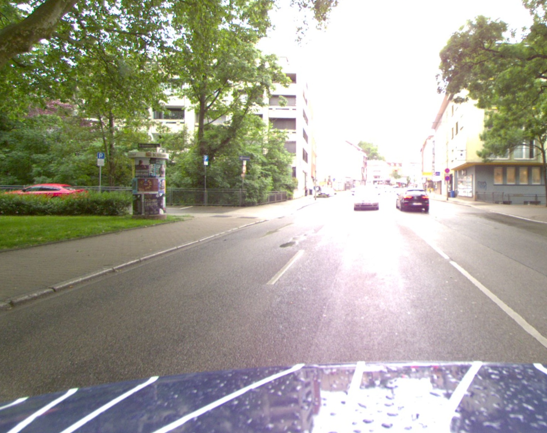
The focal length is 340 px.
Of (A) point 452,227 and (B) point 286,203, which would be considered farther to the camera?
(B) point 286,203

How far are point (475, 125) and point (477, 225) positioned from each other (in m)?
21.4

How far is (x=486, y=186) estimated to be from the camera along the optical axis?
1184 inches

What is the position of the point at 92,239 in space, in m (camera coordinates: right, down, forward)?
(-4.89, 0.59, 11.67)

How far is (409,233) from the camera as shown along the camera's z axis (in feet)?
36.6

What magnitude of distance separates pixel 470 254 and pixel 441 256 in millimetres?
853

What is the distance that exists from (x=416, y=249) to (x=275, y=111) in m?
40.9

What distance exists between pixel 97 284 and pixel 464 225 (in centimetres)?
1221

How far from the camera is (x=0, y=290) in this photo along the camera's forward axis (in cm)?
694

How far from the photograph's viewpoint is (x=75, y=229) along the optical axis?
1282cm

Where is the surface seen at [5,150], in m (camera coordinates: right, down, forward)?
(-18.96, -5.12, 31.31)

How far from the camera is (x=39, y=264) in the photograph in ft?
28.8

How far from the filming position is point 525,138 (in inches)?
922

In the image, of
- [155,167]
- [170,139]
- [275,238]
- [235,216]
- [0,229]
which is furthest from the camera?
[170,139]

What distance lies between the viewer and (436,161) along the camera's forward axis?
228ft

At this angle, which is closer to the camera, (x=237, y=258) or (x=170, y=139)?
(x=237, y=258)

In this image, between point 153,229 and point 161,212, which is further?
point 161,212

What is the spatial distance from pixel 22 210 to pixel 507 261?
20745 mm

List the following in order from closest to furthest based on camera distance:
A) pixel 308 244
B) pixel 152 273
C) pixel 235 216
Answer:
pixel 152 273 < pixel 308 244 < pixel 235 216

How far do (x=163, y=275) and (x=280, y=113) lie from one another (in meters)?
41.4

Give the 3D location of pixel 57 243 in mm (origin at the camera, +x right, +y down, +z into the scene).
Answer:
(-5264, 604, 10672)

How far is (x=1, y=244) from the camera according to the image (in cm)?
1001

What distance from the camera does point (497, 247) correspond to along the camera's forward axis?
8.14 m
